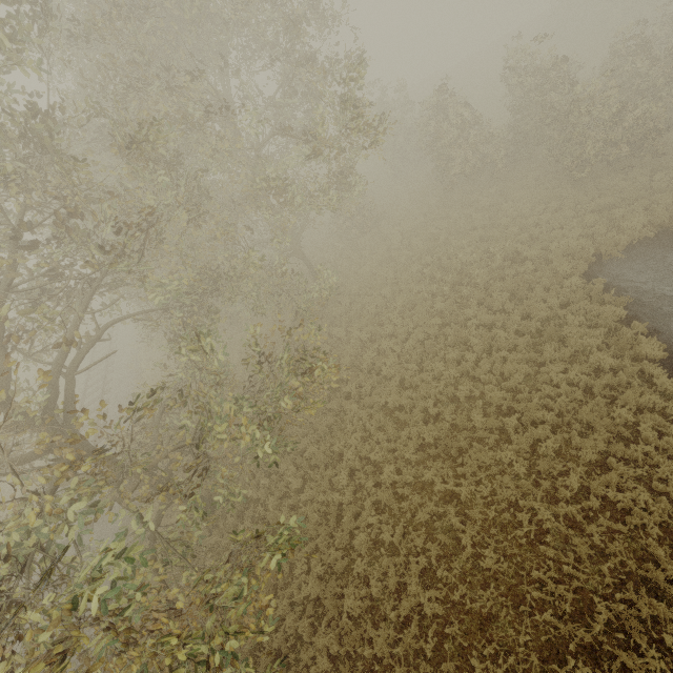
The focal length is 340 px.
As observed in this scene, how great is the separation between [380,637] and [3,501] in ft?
28.0

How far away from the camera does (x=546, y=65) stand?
52.5 feet

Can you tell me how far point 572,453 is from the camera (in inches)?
384

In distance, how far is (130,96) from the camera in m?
9.75

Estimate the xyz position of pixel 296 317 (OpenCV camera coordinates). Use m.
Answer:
(-1.86, -0.89, 15.47)

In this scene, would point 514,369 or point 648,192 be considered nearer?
point 514,369

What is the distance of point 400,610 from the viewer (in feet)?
28.8

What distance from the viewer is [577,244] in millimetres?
14531

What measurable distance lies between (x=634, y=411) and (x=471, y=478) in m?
5.12

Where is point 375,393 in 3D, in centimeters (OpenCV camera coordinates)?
(161, 235, 1378)

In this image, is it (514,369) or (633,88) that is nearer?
(514,369)

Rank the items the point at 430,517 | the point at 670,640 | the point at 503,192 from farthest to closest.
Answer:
1. the point at 503,192
2. the point at 430,517
3. the point at 670,640

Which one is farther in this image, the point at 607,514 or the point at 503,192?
the point at 503,192

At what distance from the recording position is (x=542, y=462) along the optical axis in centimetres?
973

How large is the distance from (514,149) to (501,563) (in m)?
22.3

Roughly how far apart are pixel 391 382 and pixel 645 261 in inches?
430

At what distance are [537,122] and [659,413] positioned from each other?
16095 mm

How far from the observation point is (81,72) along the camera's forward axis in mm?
8609

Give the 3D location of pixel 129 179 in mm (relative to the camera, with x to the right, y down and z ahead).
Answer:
(-4980, -3789, 8109)

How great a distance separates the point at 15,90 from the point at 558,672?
54.4 feet

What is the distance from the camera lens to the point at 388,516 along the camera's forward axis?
10594 millimetres

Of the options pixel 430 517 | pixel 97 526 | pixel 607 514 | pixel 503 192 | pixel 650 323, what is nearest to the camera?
pixel 607 514

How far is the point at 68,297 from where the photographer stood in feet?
31.2
